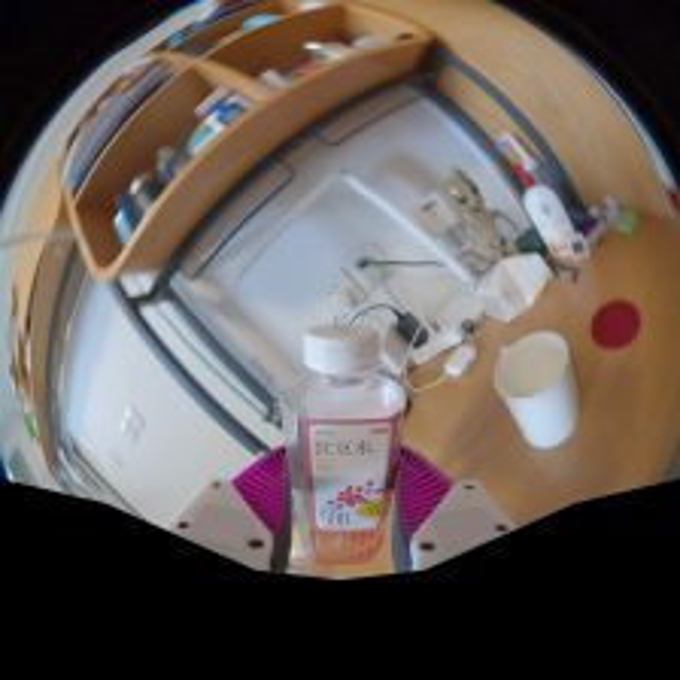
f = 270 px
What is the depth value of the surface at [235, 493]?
Somewhere near 3.6 inches.
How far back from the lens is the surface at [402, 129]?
That's 18.9 inches.
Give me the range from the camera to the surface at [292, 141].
I'd estimate 15.0 inches.
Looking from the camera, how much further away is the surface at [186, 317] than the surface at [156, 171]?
8.6 inches.
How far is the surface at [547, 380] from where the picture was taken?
Maybe 6.0 inches.
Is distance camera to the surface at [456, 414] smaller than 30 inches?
Yes
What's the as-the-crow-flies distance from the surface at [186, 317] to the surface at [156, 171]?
Estimated: 13.3 inches.
